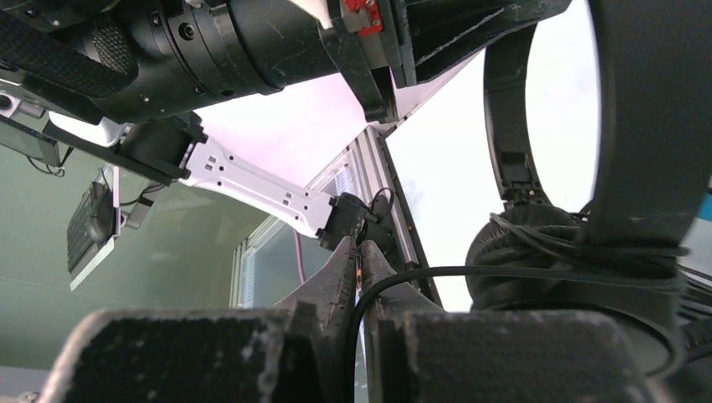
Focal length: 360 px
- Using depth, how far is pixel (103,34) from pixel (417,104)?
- 70.1 cm.
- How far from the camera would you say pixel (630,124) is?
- 8.9 cm.
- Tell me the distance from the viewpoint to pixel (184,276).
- 148.4 cm.
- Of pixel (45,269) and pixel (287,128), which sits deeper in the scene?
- Pixel (45,269).
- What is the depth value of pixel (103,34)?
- 13.2 cm.
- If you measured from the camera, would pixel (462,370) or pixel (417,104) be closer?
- Pixel (462,370).
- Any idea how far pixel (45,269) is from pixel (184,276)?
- 46.6 cm.
